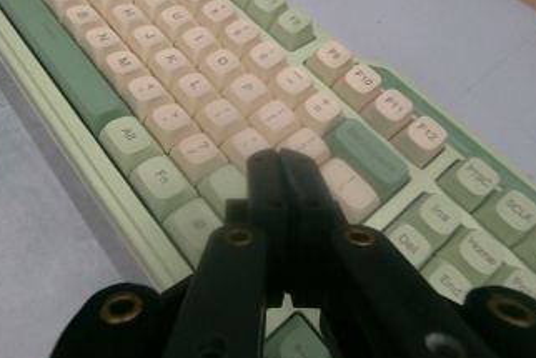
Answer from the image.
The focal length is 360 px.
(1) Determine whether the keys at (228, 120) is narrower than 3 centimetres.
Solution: Yes.
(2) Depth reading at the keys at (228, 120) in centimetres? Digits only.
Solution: 15.2
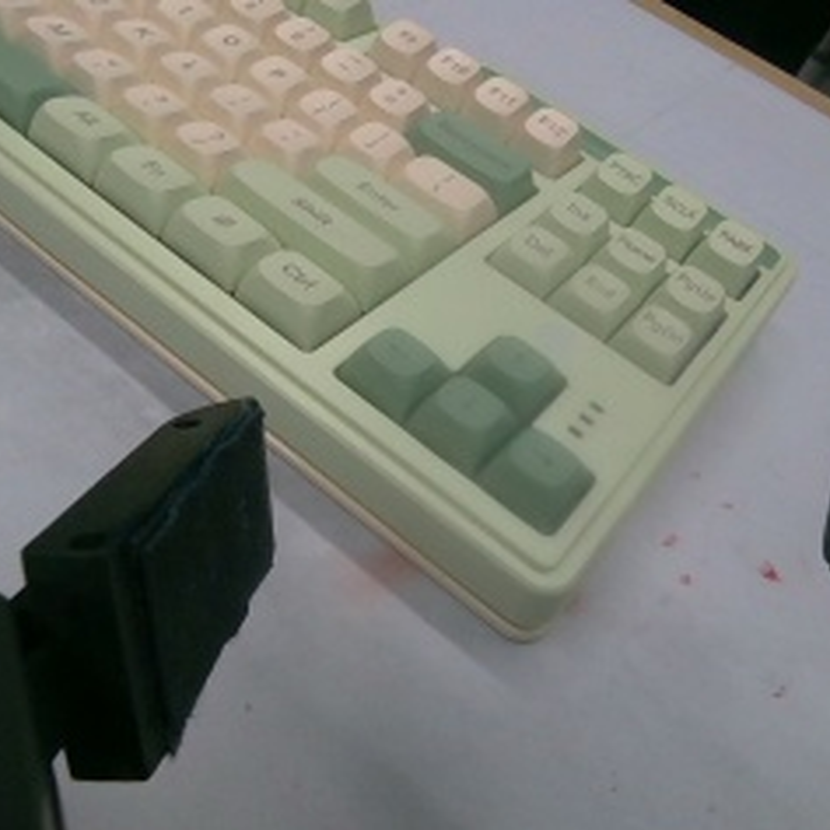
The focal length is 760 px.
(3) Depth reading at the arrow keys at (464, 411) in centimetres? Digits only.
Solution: 15.7
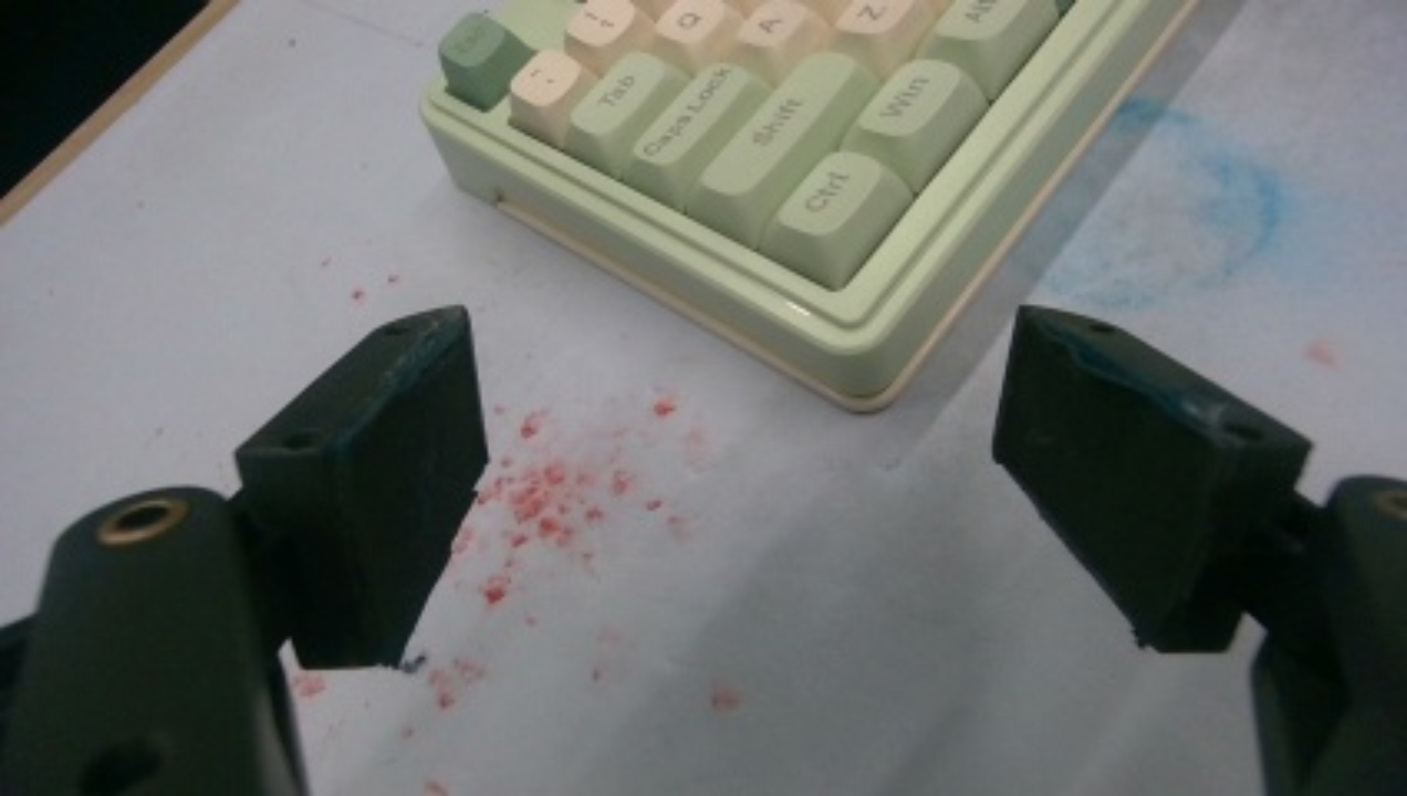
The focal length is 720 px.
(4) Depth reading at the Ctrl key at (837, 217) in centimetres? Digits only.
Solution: 12.0
